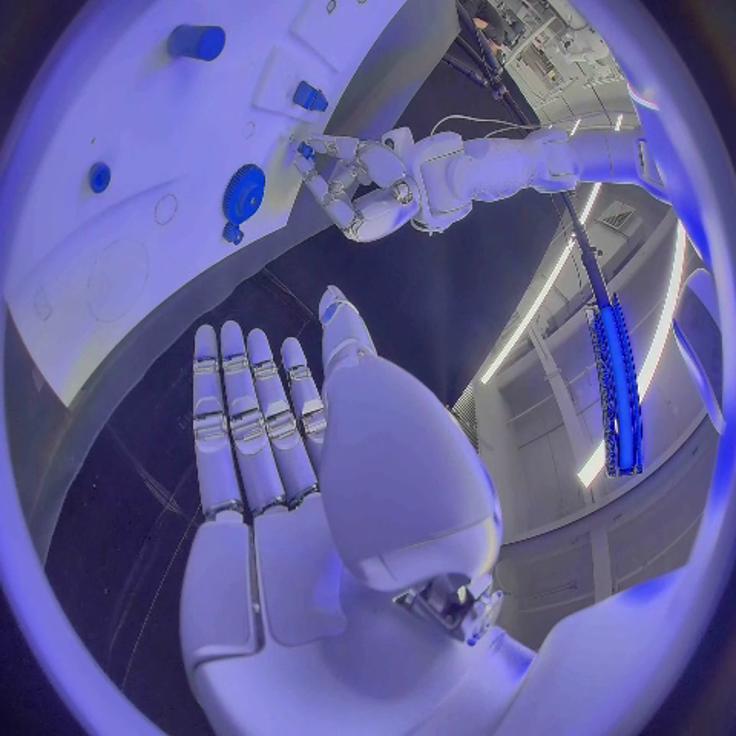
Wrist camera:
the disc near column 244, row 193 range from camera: 17.7 cm
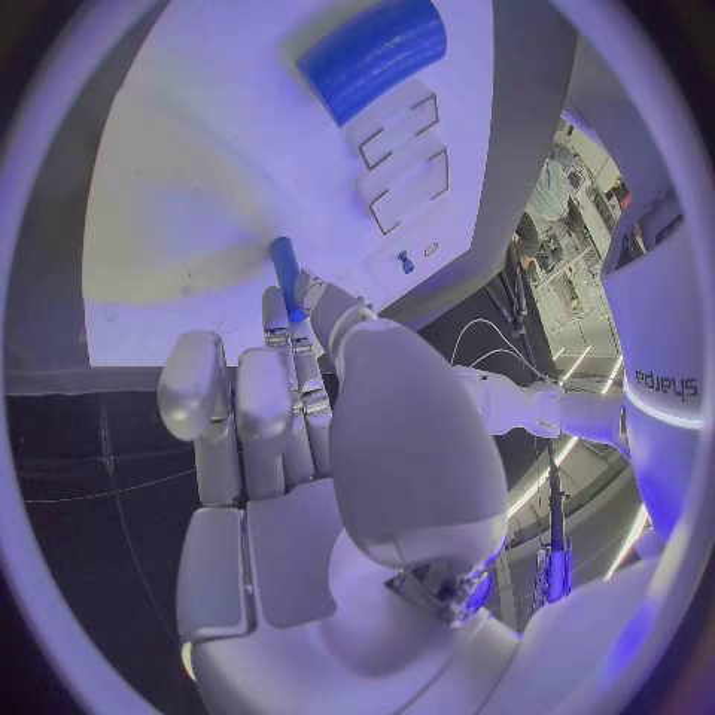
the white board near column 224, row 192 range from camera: 8.9 cm
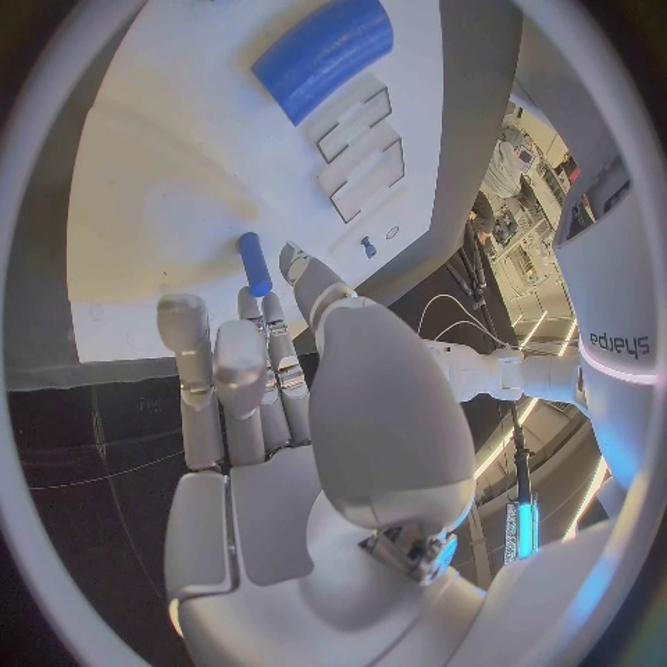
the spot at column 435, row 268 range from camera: 62.9 cm
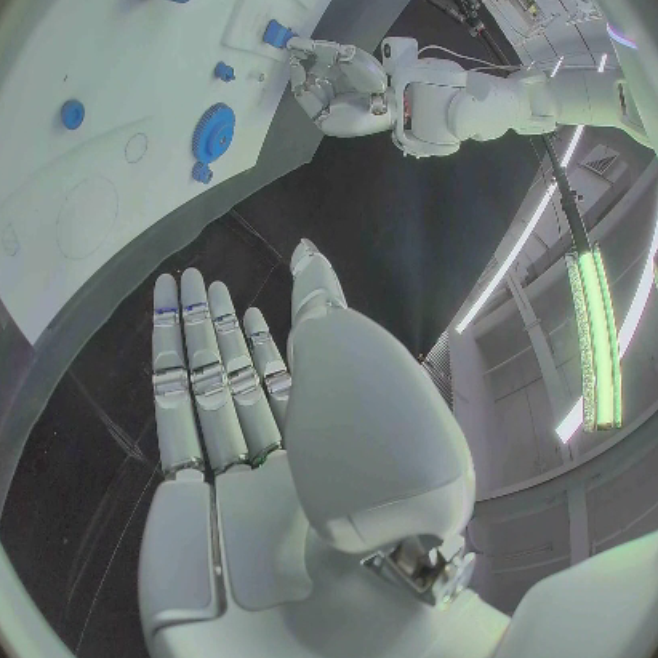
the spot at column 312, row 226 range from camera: 95.7 cm
